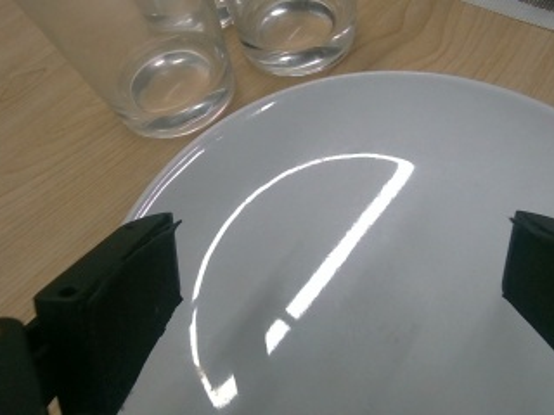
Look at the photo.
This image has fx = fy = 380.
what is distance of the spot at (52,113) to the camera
Approx. 21.4 cm
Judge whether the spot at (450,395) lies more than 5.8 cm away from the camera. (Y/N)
Y
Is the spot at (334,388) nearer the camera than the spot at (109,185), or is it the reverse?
The spot at (334,388)
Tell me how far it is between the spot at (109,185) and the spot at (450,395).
Approx. 16.6 cm
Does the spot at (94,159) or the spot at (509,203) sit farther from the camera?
The spot at (94,159)
